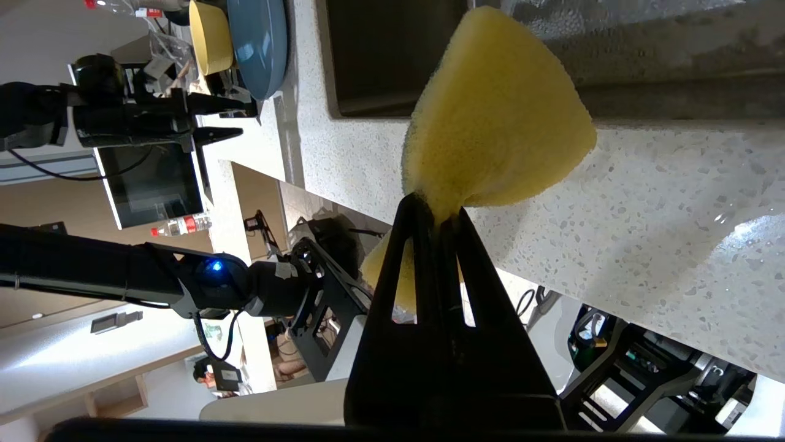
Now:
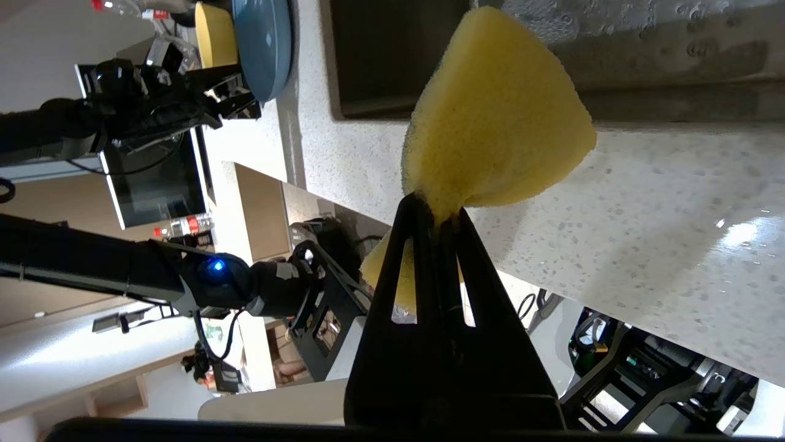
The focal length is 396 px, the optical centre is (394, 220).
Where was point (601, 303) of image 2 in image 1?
[604, 302]
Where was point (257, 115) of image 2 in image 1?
[254, 114]
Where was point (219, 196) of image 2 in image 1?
[216, 195]
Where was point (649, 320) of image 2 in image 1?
[653, 319]
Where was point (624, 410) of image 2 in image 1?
[624, 404]
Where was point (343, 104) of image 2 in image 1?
[341, 102]
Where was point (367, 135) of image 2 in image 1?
[365, 134]
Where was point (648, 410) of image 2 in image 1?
[648, 404]
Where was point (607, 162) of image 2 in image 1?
[609, 160]
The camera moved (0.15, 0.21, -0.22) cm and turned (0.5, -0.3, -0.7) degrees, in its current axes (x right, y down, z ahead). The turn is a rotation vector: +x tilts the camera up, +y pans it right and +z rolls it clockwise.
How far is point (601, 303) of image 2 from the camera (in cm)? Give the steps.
In image 1: (604, 302)
Lens distortion: small
With the camera's turn undone = (604, 302) rotated by (-0.5, 0.3, 0.7) degrees = (606, 308)
Parallax in x = 606 - 601 = 5 px, too small to triangulate
Depth by eye ≈ 21.6 cm
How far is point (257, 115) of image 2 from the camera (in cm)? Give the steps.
In image 1: (254, 114)
Lens distortion: small
With the camera's turn undone = (254, 114) rotated by (-0.5, 0.3, 0.7) degrees = (258, 116)
Parallax in x = 258 - 257 = 1 px, too small to triangulate
Depth by eye ≈ 69.6 cm
